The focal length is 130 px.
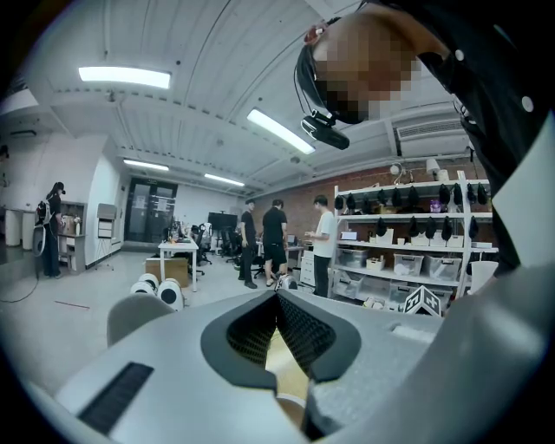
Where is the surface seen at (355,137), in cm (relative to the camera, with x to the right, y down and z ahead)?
(149.9, -165.3, 199.5)

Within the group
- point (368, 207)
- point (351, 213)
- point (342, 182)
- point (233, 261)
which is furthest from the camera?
point (233, 261)

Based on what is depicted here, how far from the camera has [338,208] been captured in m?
2.20

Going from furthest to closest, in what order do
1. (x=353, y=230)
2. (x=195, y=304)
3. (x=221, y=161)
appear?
(x=221, y=161) > (x=353, y=230) > (x=195, y=304)

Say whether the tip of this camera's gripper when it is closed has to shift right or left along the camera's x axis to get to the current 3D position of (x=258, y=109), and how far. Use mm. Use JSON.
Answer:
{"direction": "left", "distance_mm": 232}

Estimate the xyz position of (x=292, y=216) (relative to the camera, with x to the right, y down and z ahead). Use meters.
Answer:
(0.495, -0.253, 4.064)

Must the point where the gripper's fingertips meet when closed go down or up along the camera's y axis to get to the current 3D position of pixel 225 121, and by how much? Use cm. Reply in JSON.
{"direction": "up", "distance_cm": 185.0}

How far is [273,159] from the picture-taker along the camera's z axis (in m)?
3.21

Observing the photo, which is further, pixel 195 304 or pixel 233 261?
pixel 233 261

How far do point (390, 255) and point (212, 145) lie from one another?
172.07 inches

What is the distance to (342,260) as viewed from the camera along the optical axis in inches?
82.32

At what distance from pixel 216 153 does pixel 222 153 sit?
0.17 meters

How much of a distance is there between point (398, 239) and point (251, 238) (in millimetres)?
2598

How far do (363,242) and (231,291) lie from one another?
2.43 m

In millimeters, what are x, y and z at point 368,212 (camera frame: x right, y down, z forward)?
(1446, -198, 1830)

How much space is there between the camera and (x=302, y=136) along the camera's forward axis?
2.24 m

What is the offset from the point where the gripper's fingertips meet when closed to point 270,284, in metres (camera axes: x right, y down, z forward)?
(-0.129, 1.213, 2.488)

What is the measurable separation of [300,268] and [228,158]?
3.47m

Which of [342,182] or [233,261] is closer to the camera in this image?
[342,182]

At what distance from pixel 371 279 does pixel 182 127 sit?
475.5 cm

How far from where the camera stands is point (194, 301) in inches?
64.39

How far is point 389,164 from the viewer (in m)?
1.99

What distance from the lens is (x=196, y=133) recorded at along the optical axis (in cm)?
214.5

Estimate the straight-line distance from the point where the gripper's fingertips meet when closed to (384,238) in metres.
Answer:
2.20

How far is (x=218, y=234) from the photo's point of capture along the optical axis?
5.53 metres

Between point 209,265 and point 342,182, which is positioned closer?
point 342,182

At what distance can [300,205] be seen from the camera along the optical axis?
384.2 cm
